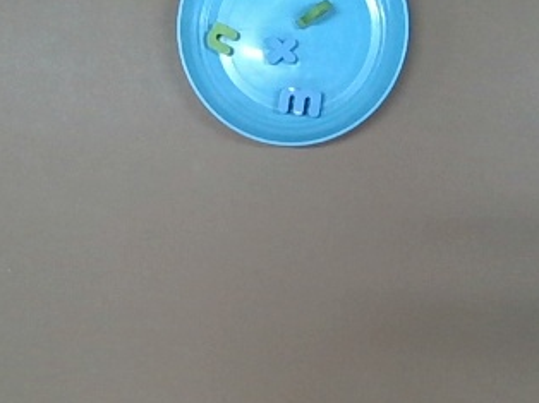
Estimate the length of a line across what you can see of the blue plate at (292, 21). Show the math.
True size ≈ 19.8 cm
Edges: (177, 27), (407, 27)
Apparent size = 407 - 177 = 230 px
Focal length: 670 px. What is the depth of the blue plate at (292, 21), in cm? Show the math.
Distance = focal length * true size / apparent size = 670 * 19.8 / 230 = 57.7 cm
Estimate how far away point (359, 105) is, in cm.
58.6
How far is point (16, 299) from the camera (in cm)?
64.0
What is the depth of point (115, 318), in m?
0.638
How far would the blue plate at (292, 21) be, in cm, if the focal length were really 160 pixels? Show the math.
Distance = focal length * true size / apparent size = 160 * 19.8 / 230 = 13.8 cm
